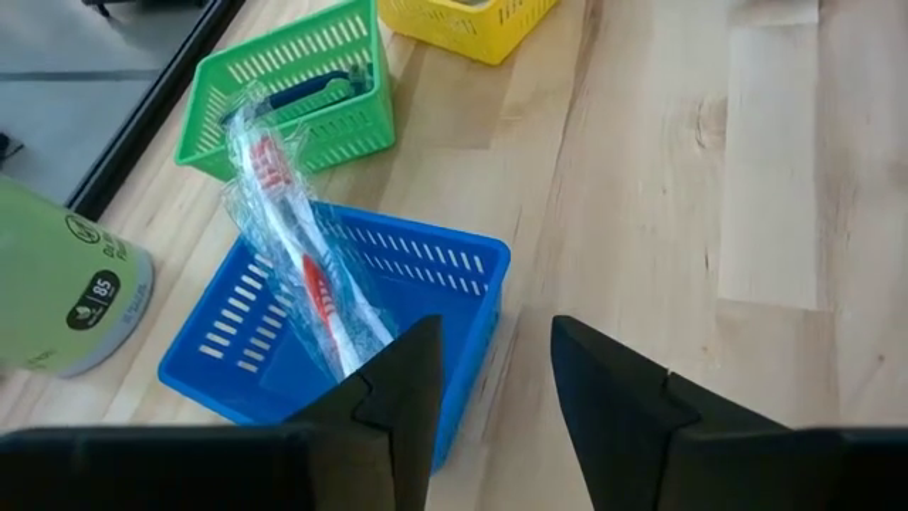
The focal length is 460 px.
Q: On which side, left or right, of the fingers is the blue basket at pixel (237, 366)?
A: left
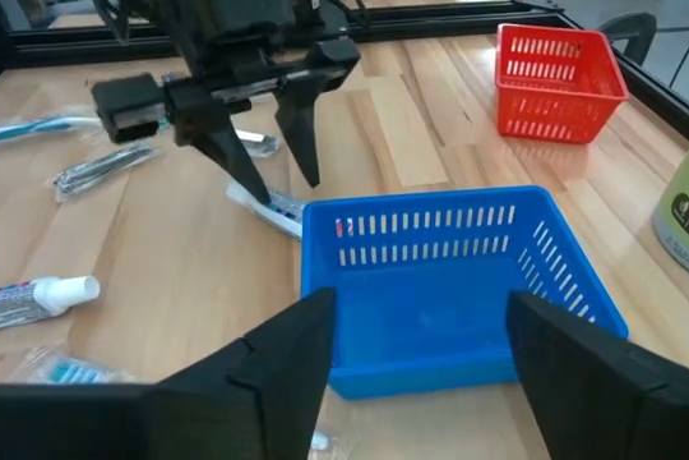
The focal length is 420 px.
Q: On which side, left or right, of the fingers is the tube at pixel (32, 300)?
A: left
